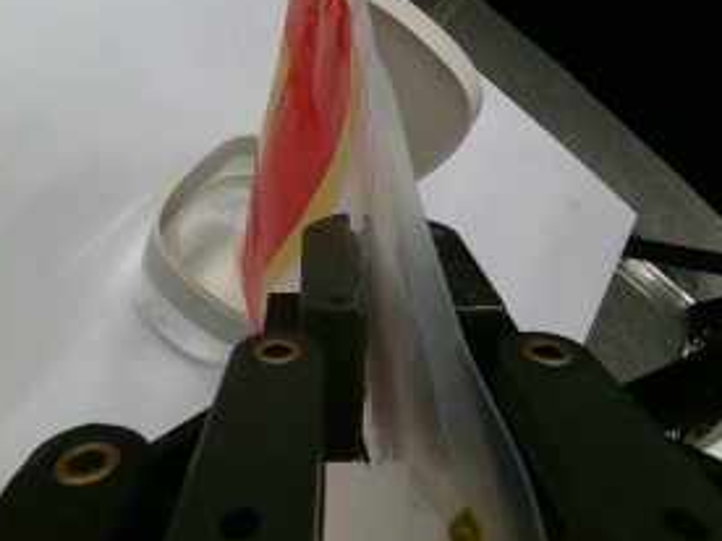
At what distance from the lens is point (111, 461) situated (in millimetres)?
59

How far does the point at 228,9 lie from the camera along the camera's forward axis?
371 millimetres

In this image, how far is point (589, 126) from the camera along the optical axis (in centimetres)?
151.1

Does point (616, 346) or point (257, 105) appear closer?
point (257, 105)

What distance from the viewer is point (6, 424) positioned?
0.825ft

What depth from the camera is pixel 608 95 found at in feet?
4.14

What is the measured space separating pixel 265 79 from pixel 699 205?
5.135ft

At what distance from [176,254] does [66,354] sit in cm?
10.5

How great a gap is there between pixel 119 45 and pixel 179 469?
33.1cm

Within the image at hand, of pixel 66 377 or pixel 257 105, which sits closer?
pixel 66 377

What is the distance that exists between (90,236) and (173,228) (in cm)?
10.0

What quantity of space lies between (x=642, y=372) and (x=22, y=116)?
1.41 metres

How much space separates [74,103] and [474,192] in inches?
10.51

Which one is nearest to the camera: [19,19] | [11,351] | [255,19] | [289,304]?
[289,304]

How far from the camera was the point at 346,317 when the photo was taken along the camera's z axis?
0.09 m

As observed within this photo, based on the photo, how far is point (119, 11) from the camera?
336 millimetres

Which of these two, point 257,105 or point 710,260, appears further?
point 710,260

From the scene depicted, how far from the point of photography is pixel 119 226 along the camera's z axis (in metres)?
0.30

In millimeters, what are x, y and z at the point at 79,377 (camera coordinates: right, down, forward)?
(-138, 53, 270)

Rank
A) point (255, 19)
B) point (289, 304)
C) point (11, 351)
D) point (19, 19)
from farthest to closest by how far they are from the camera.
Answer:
point (255, 19)
point (19, 19)
point (11, 351)
point (289, 304)

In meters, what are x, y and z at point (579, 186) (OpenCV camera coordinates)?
(0.171, -0.066, 0.459)

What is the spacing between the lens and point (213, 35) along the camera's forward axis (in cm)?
36.0

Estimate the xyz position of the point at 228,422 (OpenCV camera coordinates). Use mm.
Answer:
(-15, 17, 63)
